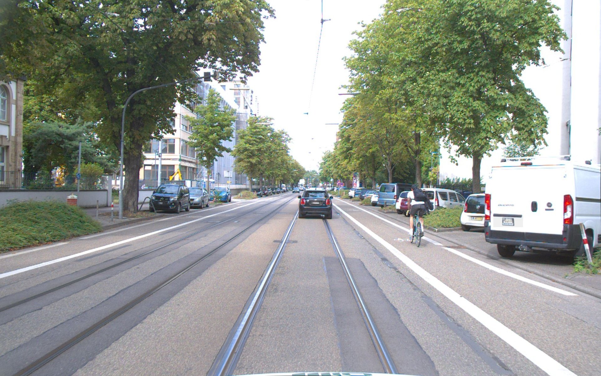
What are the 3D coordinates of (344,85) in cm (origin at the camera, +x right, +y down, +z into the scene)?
(279, -674, 3582)

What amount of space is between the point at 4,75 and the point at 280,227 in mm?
9879

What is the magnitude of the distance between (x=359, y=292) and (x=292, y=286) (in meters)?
1.05

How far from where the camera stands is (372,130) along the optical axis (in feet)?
156

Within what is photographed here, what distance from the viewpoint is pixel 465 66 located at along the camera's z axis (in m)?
22.4

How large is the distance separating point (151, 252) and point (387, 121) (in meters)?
30.8

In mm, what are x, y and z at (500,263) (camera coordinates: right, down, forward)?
(4419, 1700, 11451)

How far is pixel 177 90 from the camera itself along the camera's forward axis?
26.5 meters

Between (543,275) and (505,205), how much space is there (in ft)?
6.22

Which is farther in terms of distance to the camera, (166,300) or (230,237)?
(230,237)

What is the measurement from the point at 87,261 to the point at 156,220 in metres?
13.6

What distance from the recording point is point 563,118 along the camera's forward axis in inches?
1358

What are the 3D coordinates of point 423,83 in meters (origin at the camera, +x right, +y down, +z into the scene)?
(4.98, -4.05, 21.25)

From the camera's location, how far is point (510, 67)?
24.8 meters

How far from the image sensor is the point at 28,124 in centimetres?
3954

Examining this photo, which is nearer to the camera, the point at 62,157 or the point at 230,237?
the point at 230,237

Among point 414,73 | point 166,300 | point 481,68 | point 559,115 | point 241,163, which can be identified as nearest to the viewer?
point 166,300

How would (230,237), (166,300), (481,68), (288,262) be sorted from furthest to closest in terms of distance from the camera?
(481,68)
(230,237)
(288,262)
(166,300)

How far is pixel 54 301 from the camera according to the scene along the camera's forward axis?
21.5 ft

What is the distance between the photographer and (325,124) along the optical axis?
61.0 meters

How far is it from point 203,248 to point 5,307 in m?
6.37

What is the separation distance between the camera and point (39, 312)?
606 cm

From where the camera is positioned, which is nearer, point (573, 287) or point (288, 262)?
point (573, 287)
